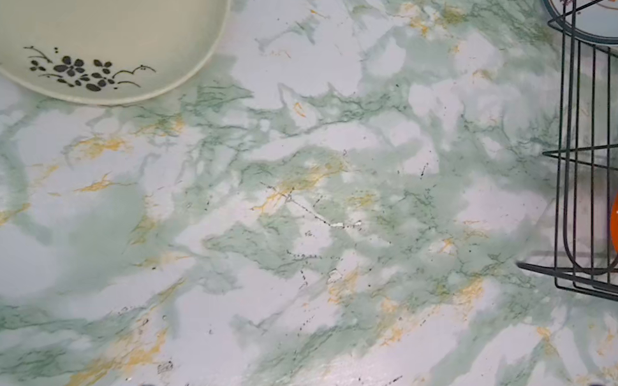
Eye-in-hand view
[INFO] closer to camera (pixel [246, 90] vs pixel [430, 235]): pixel [246, 90]
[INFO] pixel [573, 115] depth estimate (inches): 17
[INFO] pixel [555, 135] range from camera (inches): 16
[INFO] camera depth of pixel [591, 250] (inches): 17
